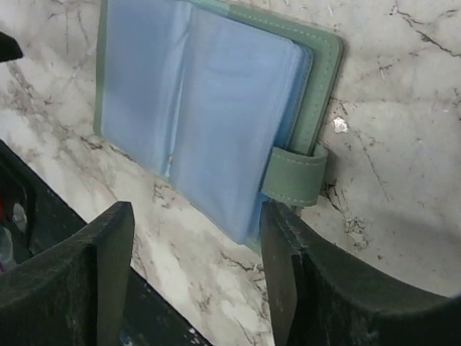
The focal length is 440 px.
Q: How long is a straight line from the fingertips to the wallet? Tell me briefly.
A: Close to 3.0 inches.
